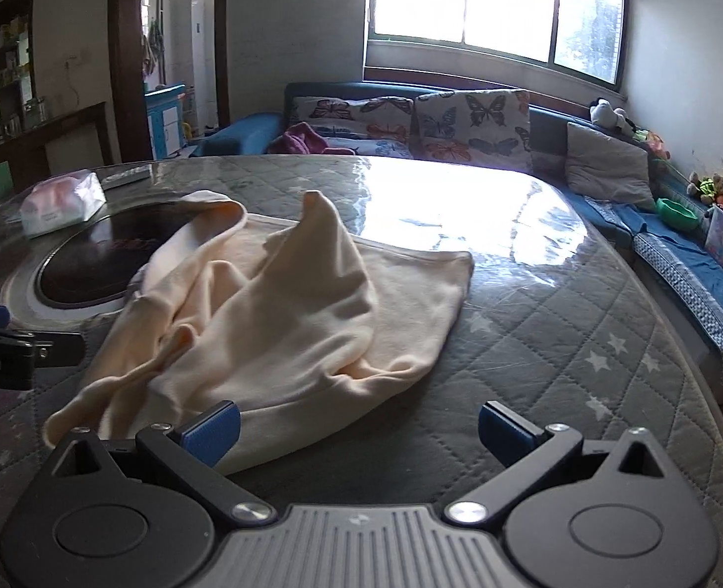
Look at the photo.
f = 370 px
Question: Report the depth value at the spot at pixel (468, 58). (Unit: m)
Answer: Roughly 2.158 metres.

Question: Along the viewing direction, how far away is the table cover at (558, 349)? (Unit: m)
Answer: Roughly 0.252 metres.

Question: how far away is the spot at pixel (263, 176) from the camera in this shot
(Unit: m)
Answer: Roughly 0.534 metres.

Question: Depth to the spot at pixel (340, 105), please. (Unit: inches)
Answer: Roughly 66.9 inches.

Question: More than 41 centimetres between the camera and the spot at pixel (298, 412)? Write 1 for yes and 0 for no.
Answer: 0

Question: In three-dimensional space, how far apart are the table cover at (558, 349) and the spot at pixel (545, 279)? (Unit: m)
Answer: Roughly 0.103 metres.

